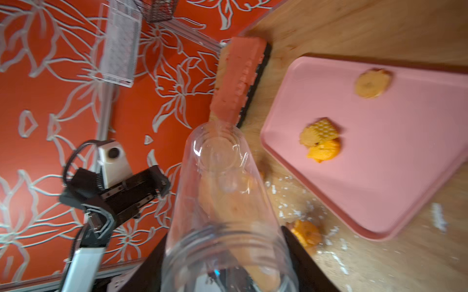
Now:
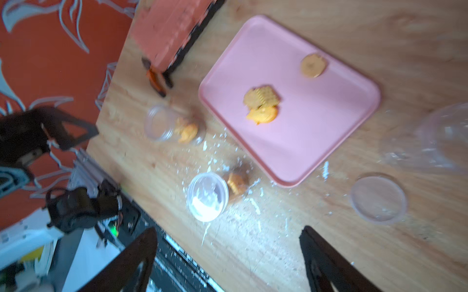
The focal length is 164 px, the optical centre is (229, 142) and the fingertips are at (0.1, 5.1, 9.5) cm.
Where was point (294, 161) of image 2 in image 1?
[381, 203]
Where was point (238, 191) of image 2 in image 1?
[307, 242]
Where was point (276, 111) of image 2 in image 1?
[339, 144]
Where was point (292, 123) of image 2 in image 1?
[364, 155]
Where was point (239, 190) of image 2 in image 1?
[308, 241]
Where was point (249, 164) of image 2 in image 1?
[321, 208]
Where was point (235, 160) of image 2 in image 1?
[305, 204]
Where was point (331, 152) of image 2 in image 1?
[438, 188]
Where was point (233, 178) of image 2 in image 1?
[300, 227]
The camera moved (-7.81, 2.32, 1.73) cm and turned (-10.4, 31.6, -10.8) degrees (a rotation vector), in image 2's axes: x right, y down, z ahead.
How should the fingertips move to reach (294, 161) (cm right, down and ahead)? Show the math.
Match in image 1: (381, 203)
Lens distortion: small
Without the rotation = (381, 203) rotated by (10.4, -31.6, 10.8) degrees = (252, 173)
Parallax in x = 252 - 294 = -42 px
Pixels from centre = 252 - 229 = 23 px
Depth = (focal length * move right - pixels from centre * move ahead) / parallax = (164 * (-7.81) - 23 * 1.73) / (-42) = (-1280.84 - 39.79) / (-42) = -1320.63 / (-42) = 31.4 cm
Right of the camera: about 12.6 cm
Down from the camera: about 3.4 cm
Offset = (right, down, depth) - fingertips = (12.6, 3.4, 31.4) - (0.1, 5.1, 9.5) = (12.5, -1.7, 21.9) cm
Would closing now pinch that exact spot? no
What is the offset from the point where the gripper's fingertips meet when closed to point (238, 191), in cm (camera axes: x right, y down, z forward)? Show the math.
Match in image 1: (307, 242)
Lens distortion: small
Without the rotation = (307, 242) rotated by (10.4, -31.6, 10.8) degrees = (195, 203)
Parallax in x = 195 - 238 = -43 px
Pixels from centre = 195 - 229 = -34 px
Depth = (focal length * move right - pixels from centre * move ahead) / parallax = (164 * (-7.81) - (-34) * 1.73) / (-43) = (-1280.84 - (-58.82)) / (-43) = -1222.02 / (-43) = 28.4 cm
Right of the camera: about 1.6 cm
Down from the camera: about 8.0 cm
Offset = (right, down, depth) - fingertips = (1.6, 8.0, 28.4) - (0.1, 5.1, 9.5) = (1.5, 2.9, 18.9) cm
Would closing now pinch that exact spot? no
